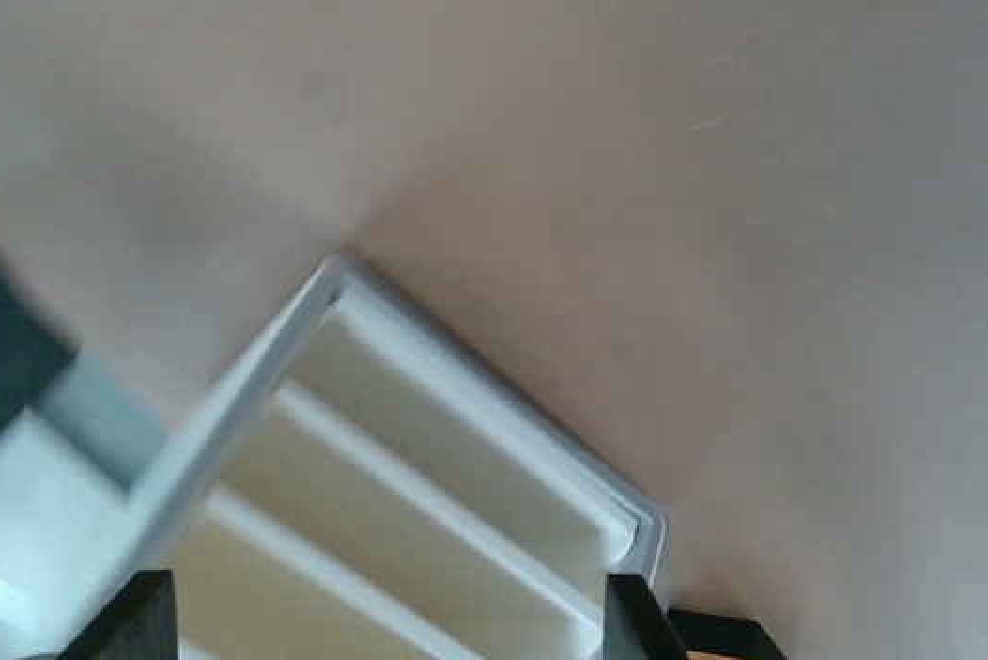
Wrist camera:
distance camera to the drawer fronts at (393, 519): 40.9 centimetres
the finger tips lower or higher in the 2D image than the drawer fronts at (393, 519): lower
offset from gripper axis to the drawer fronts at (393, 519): left by 1.4 centimetres, down by 6.2 centimetres
